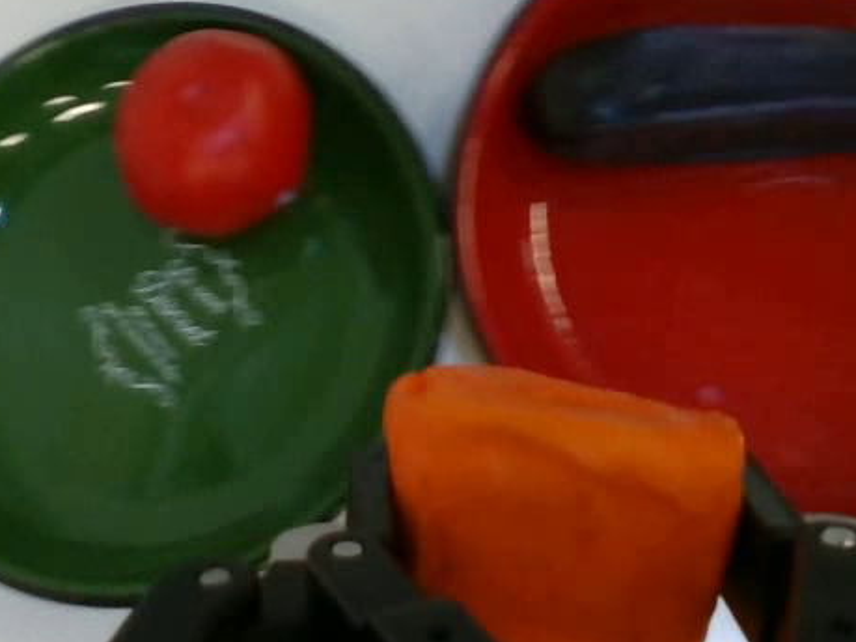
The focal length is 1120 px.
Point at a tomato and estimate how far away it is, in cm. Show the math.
Position in the image: (211, 131)
Opposite edges: (213, 30), (213, 236)
Span in pixels = 236 - 30 = 206 px
Actual span ~ 7.2 cm
Depth = focal length * actual span / span in pixels = 1120 * 7.2 / 206 = 39.1 cm
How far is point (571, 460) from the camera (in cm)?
15.1
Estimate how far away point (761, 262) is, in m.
0.399
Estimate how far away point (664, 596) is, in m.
0.152
